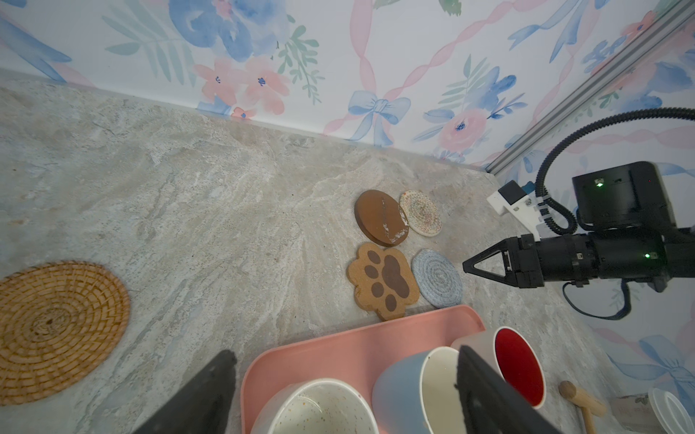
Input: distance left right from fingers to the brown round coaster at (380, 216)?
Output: right: 66 mm
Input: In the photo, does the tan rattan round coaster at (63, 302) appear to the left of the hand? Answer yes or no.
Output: yes
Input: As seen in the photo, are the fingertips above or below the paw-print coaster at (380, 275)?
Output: below
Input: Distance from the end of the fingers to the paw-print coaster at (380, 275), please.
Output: 279 mm
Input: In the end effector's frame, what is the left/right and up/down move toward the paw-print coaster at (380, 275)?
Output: right: 57 mm; down: 146 mm
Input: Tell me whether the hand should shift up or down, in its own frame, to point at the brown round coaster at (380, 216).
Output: down
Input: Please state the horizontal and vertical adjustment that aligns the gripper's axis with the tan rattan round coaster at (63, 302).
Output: left: 247 mm; down: 69 mm
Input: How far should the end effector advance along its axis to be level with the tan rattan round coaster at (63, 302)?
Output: 99 mm
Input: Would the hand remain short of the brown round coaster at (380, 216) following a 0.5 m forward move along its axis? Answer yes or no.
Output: no
